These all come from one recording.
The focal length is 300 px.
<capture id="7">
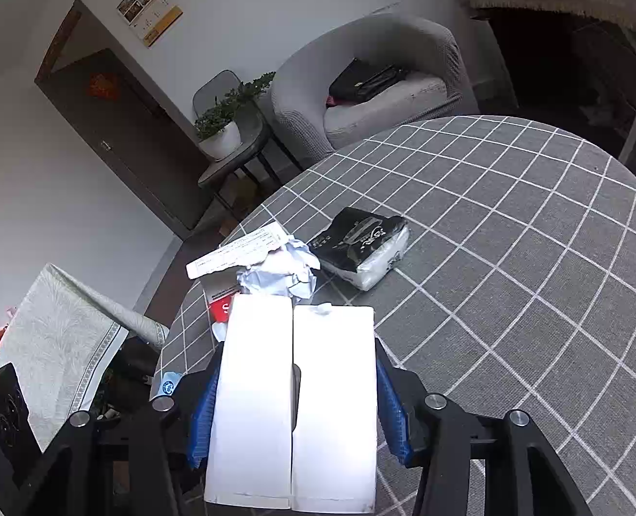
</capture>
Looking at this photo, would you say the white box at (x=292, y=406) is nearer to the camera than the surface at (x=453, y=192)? yep
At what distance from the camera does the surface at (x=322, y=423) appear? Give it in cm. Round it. 9cm
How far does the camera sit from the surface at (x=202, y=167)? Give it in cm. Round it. 271cm
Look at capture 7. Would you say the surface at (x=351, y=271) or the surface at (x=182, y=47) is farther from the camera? the surface at (x=182, y=47)
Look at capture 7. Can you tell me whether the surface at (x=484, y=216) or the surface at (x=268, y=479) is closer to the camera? the surface at (x=268, y=479)
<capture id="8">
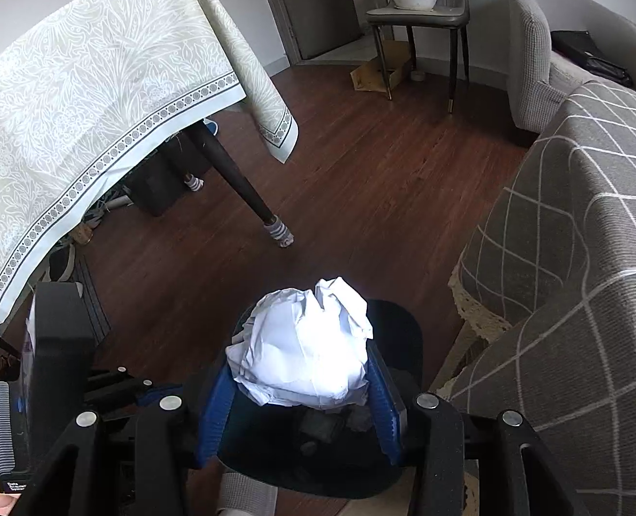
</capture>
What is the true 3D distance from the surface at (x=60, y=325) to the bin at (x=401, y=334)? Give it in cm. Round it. 32cm
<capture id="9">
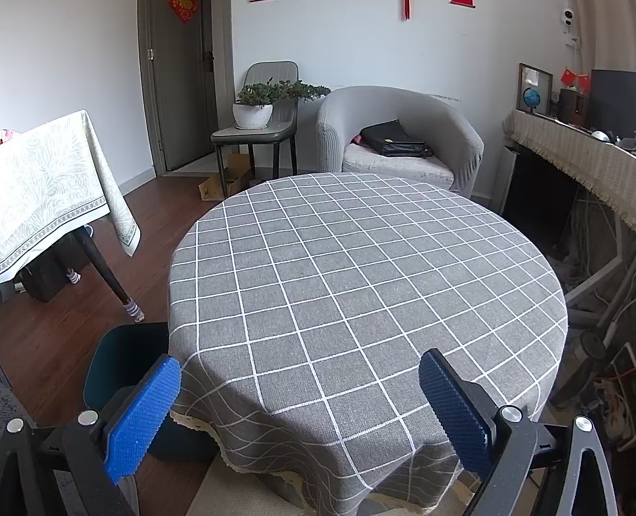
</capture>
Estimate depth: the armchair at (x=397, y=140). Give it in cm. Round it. 134cm
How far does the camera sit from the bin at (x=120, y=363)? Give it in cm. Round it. 53cm
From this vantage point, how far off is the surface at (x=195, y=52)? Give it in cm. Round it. 215cm
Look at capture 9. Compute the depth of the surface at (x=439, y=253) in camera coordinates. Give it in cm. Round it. 33cm
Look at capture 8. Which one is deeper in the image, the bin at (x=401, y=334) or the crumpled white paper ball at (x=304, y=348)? the bin
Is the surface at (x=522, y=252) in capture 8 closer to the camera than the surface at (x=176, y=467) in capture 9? yep
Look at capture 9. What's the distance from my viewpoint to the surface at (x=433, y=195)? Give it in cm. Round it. 48cm
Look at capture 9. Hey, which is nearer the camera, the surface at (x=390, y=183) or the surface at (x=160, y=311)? the surface at (x=390, y=183)
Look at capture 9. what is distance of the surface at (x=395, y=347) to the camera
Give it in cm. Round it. 22cm
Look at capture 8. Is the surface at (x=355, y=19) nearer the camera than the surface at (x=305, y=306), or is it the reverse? the surface at (x=305, y=306)
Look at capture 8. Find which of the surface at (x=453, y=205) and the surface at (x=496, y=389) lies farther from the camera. the surface at (x=453, y=205)
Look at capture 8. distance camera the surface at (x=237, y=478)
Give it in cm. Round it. 42cm
